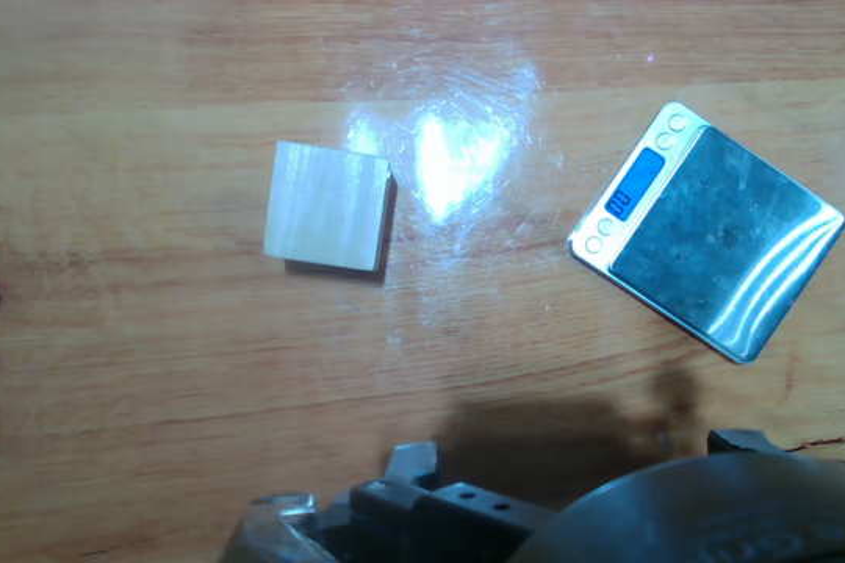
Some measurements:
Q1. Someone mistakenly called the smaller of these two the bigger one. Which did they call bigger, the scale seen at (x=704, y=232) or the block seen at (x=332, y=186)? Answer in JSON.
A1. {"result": "the block"}

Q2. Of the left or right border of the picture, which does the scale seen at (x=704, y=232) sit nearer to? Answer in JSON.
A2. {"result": "right"}

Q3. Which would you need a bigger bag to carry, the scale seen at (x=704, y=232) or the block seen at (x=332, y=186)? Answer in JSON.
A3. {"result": "the scale"}

